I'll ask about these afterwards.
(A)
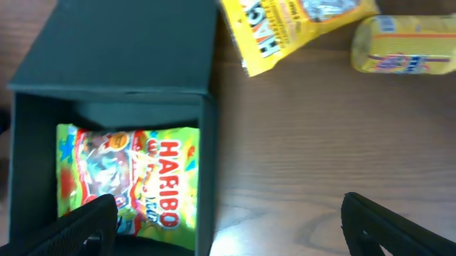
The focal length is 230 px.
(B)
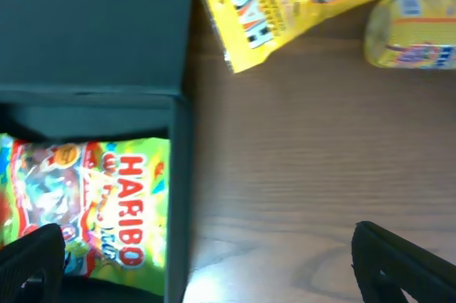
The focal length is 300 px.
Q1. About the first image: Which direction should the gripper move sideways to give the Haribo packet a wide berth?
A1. right

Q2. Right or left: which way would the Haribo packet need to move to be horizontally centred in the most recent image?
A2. right

